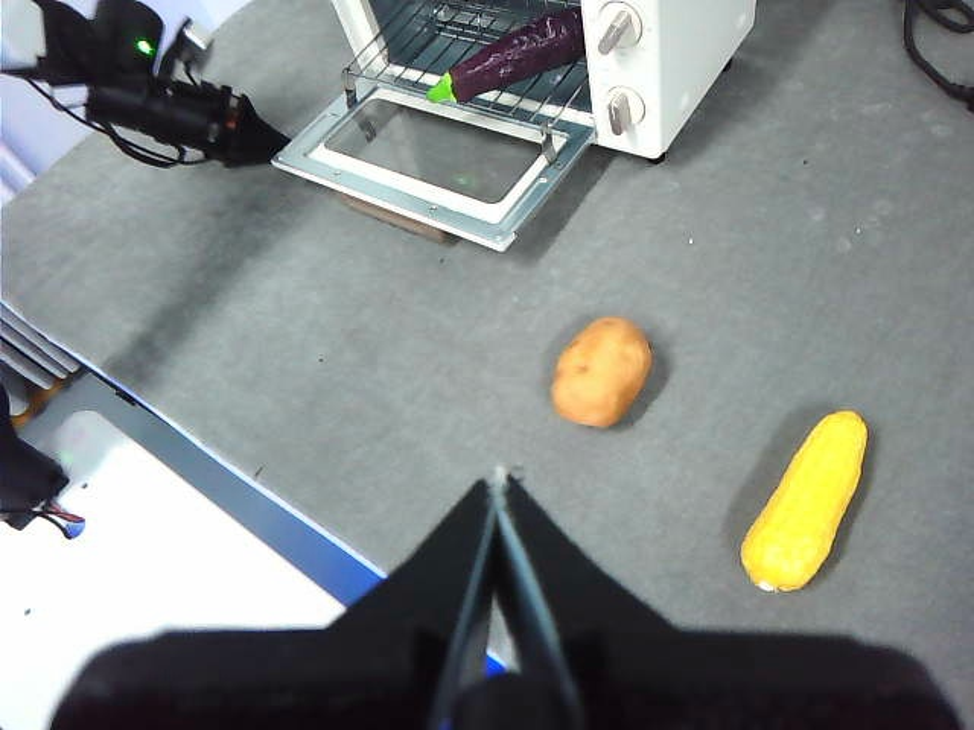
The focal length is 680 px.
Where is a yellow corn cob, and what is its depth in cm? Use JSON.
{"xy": [789, 539], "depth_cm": 40.9}
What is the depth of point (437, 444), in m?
0.54
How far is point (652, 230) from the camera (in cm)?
60.9
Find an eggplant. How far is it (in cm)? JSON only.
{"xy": [545, 44], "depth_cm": 59.8}
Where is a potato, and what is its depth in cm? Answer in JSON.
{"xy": [603, 368], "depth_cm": 48.1}
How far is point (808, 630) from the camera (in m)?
0.42
